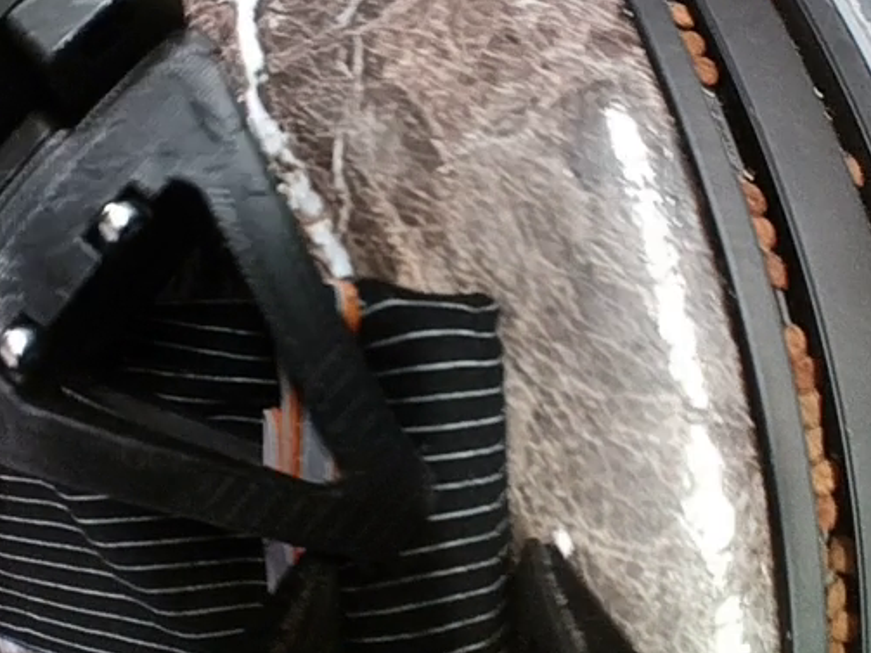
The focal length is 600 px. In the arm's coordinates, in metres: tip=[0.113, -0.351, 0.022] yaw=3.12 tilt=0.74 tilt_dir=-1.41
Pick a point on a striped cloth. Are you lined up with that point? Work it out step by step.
Striped cloth: at (109, 586)
Where the gripper would land if lowered straight down: (430, 573)
Gap right in the image ≈ -0.071 m
Gap up in the image ≈ -0.012 m
Image right, in the arm's axes = (cos(yaw), sin(yaw)) = (cos(3.12), sin(3.12)) = (-1.000, 0.022)
Image up, in the arm's axes = (-sin(yaw), cos(yaw)) = (-0.022, -1.000)
Move = gap right × image right + gap up × image up = -0.071 × (-1.000, 0.022) + (-0.012) × (-0.022, -1.000) = (0.071, 0.010) m
Target = tip + move = (0.113, -0.351) + (0.071, 0.010) = (0.184, -0.341) m
Distance to move = √(0.071² + 0.010²) = 0.072 m
Lined up (within 0.02 m)? 0.072 ≥ 0.02, so no
